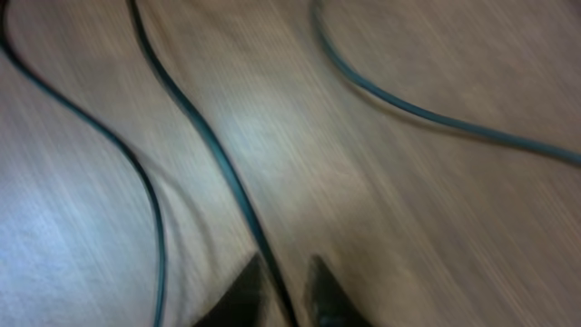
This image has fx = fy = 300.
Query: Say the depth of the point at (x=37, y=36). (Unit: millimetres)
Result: 156 mm.
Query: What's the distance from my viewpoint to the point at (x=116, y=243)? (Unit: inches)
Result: 5.7 in.
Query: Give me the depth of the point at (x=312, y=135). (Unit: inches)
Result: 6.1 in.
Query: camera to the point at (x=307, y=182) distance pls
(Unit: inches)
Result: 6.0 in.
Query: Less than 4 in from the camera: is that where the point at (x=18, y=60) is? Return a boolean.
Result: False
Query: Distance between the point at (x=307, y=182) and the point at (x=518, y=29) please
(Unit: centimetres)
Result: 15.4 cm.
